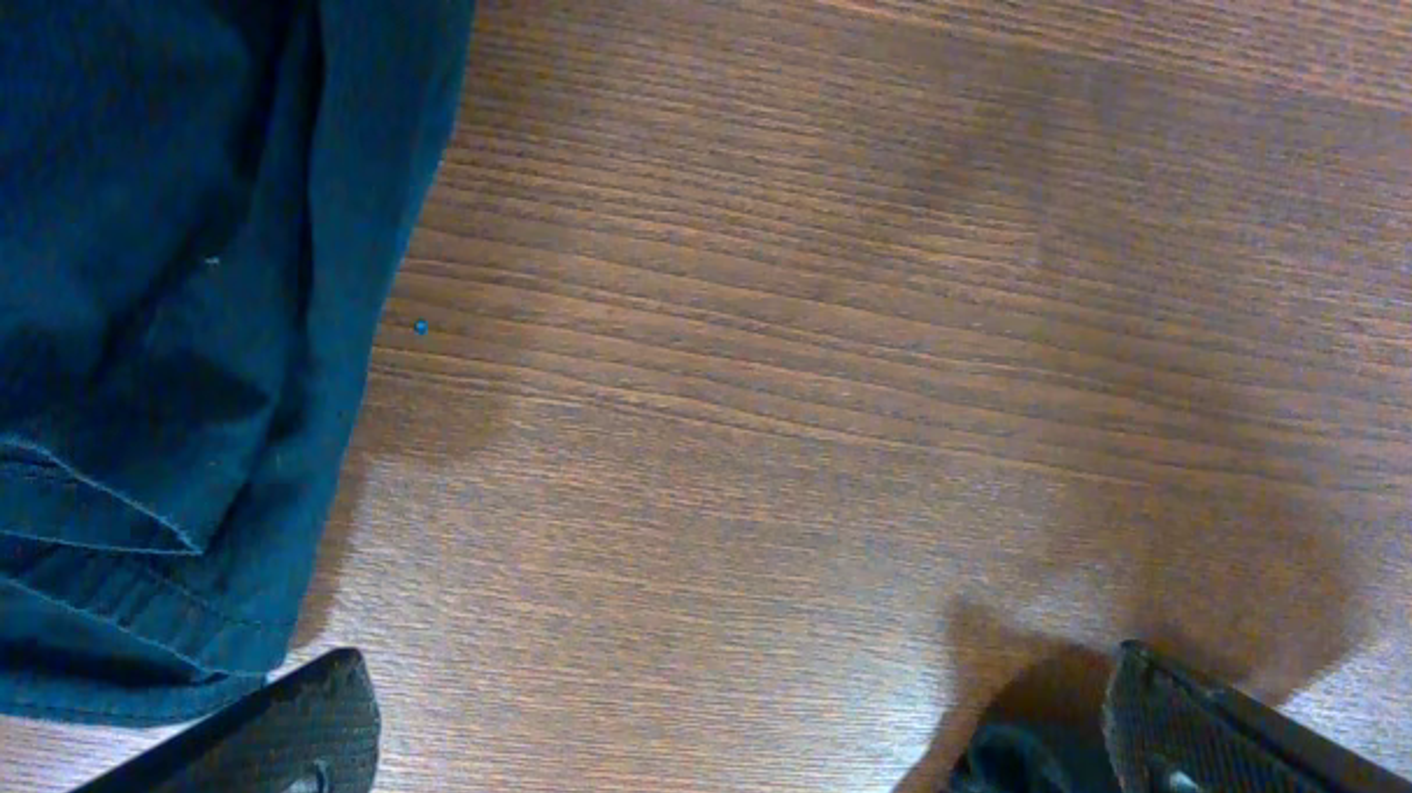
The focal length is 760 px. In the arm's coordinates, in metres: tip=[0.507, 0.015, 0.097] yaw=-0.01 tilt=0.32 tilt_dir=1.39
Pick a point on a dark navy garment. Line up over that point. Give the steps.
Dark navy garment: at (224, 126)
Where the gripper would land: (720, 492)
Offset right in the image ≈ -0.091 m
Offset up in the image ≈ 0.079 m
Image right, in the arm's axes = (cos(yaw), sin(yaw)) = (cos(-0.01), sin(-0.01)) = (1.000, -0.010)
Image up, in the arm's axes = (-sin(yaw), cos(yaw)) = (0.010, 1.000)
Move = offset right × image right + offset up × image up = -0.091 × (1.000, -0.010) + 0.079 × (0.010, 1.000) = (-0.090, 0.080) m
Goal = tip + move = (0.507, 0.015) + (-0.090, 0.080) = (0.417, 0.095) m
Distance to move = √((-0.090)² + 0.080²) = 0.120 m
Lined up before moving (within 0.02 m)? 0.120 ≥ 0.02, so no
